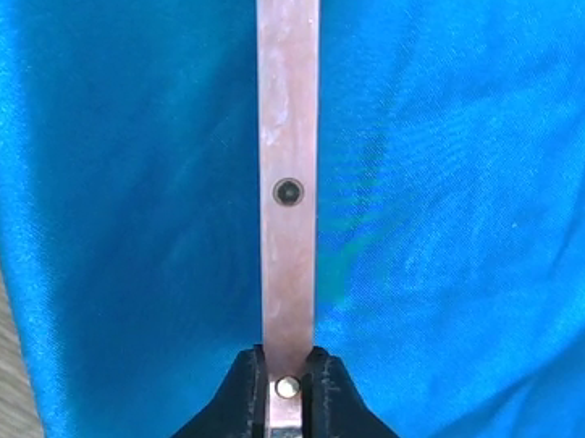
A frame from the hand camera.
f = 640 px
To reach the bright blue napkin @ (566, 151), the hand has to go right.
Along the tool axis, the knife @ (288, 151) sits beyond the tool tip by 0.021 m.
Along the tool axis, the bright blue napkin @ (566, 151) sits beyond the tool tip by 0.054 m.
